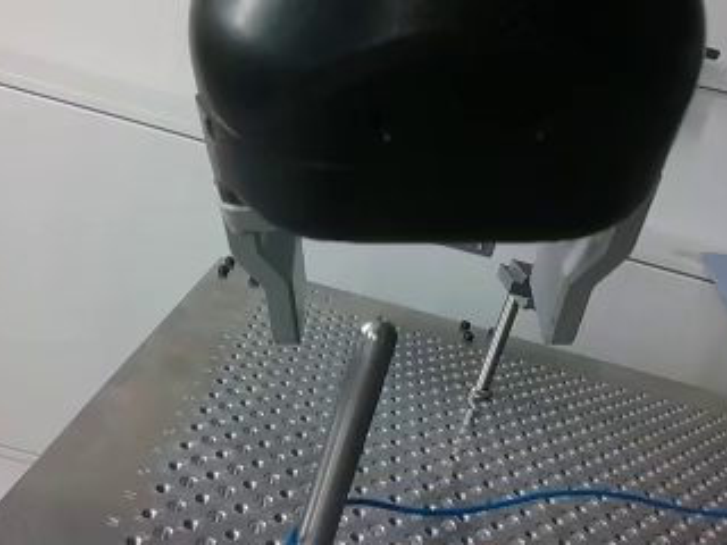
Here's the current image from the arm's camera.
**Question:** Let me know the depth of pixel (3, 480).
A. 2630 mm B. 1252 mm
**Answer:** B.

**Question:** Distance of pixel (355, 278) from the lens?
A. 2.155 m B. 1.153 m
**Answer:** B.

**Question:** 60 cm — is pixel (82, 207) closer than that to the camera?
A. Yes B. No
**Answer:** B.

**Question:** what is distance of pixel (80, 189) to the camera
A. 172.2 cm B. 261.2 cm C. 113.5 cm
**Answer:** C.

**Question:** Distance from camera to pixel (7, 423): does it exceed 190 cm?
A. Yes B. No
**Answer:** B.

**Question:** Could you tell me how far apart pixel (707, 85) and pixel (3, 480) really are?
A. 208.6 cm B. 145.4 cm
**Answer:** B.

